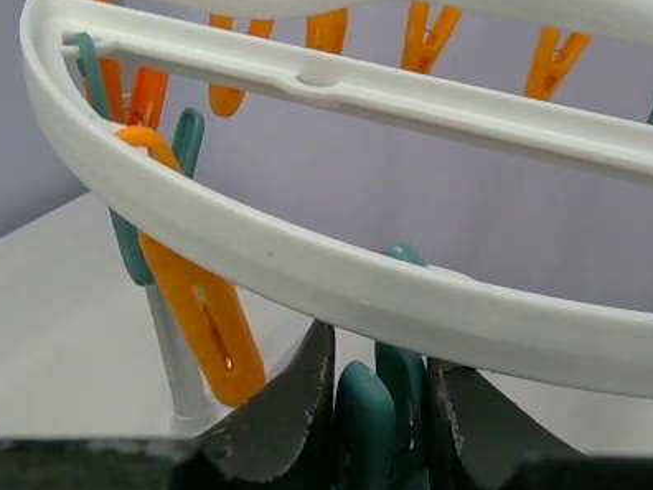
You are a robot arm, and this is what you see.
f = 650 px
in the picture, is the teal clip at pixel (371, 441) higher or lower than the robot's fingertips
Lower.
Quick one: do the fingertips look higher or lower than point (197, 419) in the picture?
Higher.
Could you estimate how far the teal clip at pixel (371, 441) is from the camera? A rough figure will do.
4 inches.
